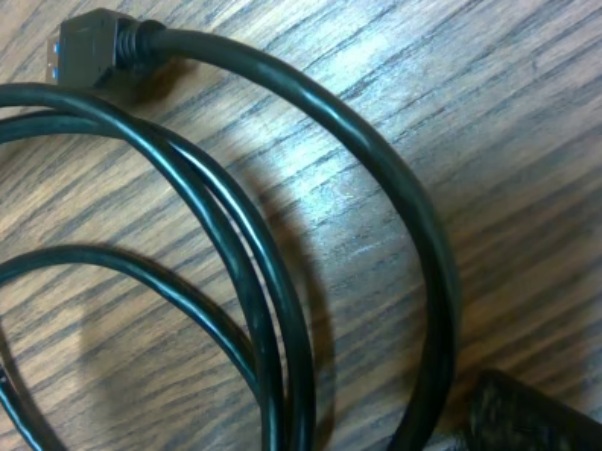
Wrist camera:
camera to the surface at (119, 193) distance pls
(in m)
0.118 metres
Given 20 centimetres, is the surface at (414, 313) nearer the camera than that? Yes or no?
Yes
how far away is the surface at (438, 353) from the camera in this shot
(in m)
0.099 metres
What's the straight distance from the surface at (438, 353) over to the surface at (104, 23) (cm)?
9.5 centimetres
